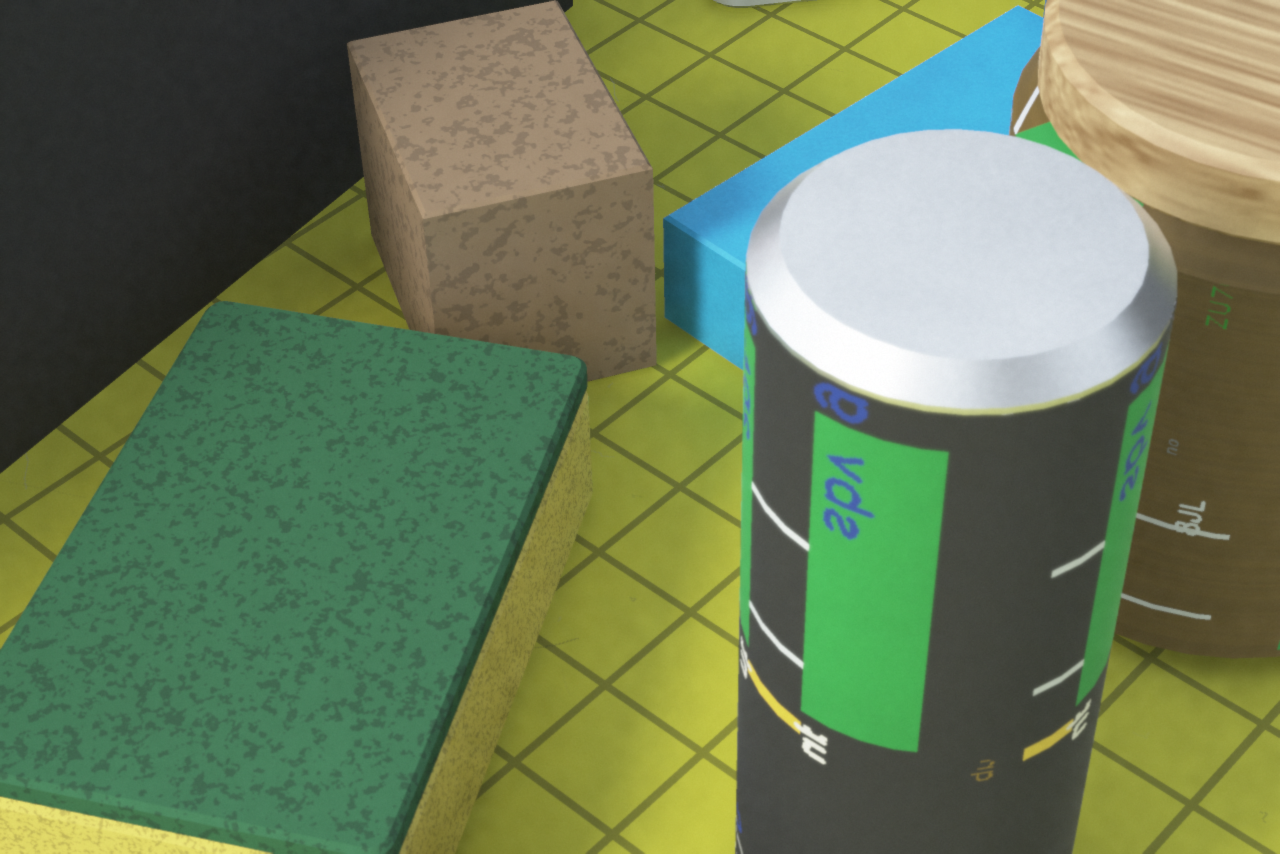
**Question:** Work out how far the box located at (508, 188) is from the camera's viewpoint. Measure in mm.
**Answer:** 422 mm.

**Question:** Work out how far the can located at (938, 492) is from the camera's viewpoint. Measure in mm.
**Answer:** 271 mm.

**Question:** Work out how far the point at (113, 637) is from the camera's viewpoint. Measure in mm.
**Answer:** 365 mm.

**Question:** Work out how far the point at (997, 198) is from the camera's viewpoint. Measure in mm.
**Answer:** 283 mm.

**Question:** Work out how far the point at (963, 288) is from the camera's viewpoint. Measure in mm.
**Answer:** 271 mm.

